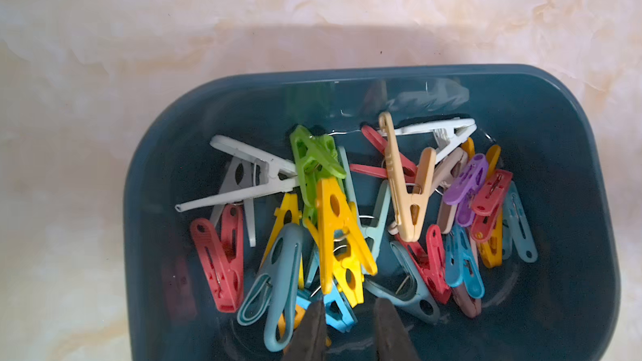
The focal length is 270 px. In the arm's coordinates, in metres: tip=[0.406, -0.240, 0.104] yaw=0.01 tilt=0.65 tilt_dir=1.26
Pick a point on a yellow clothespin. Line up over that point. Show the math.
Yellow clothespin: at (337, 234)
Going straight down, the gripper lands at: (319, 278)
Gap right in the image ≈ 0.011 m
Gap up in the image ≈ 0.022 m
Image right, in the arm's axes = (cos(yaw), sin(yaw)) = (cos(0.01), sin(0.01)) = (1.000, 0.010)
Image up, in the arm's axes = (-sin(yaw), cos(yaw)) = (-0.010, 1.000)
Move = gap right * image right + gap up * image up = 0.011 * (1.000, 0.010) + 0.022 * (-0.010, 1.000) = (0.011, 0.022) m
New position = tip + move = (0.406, -0.240) + (0.011, 0.022) = (0.417, -0.218) m
Distance to move = sqrt(0.011^2 + 0.022^2) = 0.025 m
Lined up before the move (within 0.02 m)? 0.025 >= 0.02, so no
